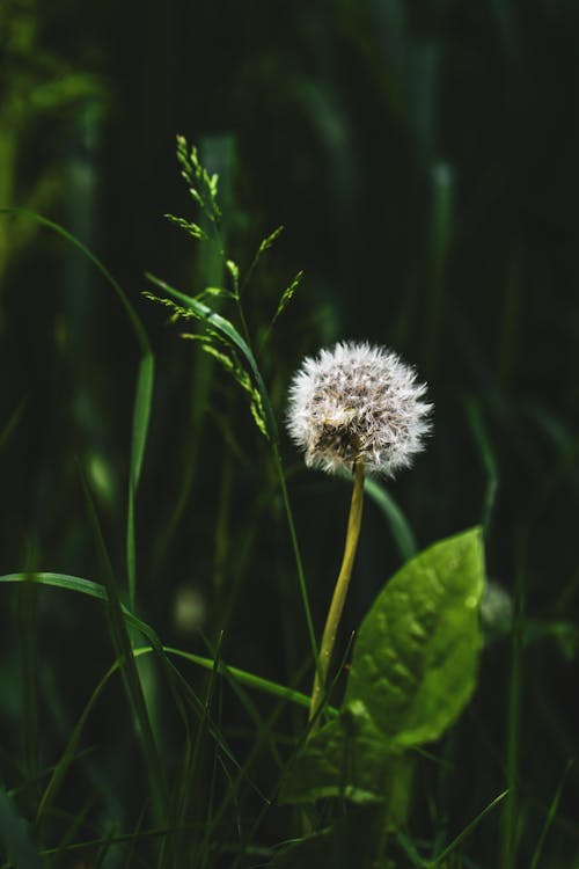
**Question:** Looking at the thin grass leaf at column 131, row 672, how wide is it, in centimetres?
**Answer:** 0.5

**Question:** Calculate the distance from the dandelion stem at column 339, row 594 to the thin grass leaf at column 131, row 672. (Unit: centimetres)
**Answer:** 6.4

